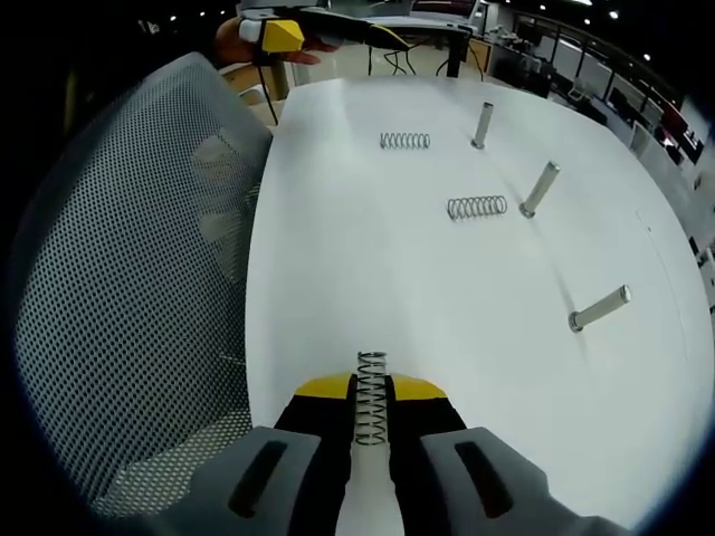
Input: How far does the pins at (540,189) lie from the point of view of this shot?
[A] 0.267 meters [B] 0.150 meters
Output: B
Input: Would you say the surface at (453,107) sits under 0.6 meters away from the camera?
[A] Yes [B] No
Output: A
